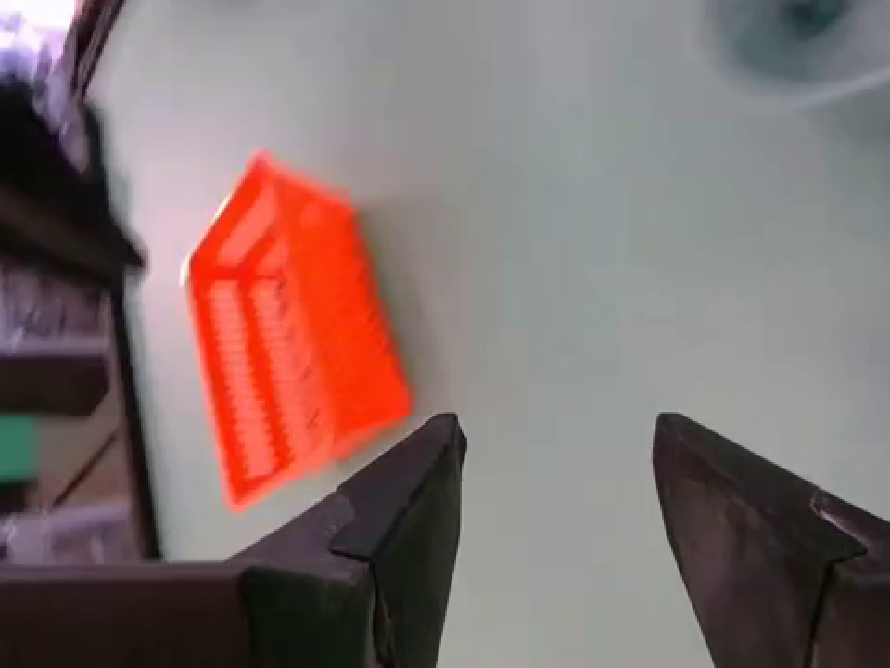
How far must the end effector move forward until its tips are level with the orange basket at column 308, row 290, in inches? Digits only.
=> 6.8
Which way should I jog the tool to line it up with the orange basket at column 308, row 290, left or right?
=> left
